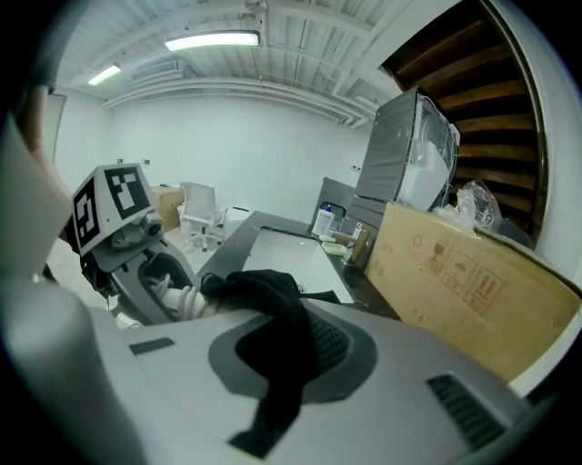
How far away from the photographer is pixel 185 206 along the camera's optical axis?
149.0 cm

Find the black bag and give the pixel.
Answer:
(265, 291)

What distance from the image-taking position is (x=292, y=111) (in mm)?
2038

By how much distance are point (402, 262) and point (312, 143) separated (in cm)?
259.4

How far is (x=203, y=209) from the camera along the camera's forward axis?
5.150 ft

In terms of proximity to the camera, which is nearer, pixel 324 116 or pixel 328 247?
pixel 328 247

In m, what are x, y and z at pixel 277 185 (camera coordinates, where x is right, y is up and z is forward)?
(-0.334, 0.827, 2.418)

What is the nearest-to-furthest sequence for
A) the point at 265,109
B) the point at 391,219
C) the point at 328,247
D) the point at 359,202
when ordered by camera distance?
the point at 391,219, the point at 328,247, the point at 359,202, the point at 265,109

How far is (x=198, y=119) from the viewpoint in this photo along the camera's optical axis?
5.997 feet

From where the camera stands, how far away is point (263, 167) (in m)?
2.290

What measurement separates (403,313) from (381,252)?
20.1 cm

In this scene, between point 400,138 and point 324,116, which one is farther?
point 324,116

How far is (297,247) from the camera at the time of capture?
624mm

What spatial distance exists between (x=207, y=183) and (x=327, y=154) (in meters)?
2.326

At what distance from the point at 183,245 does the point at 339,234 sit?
2134 mm

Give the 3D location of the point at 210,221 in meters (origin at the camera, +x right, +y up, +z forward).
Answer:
(-1.114, 0.126, 1.609)

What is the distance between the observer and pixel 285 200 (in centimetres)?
251.6

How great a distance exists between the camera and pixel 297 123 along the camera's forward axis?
6.973 feet
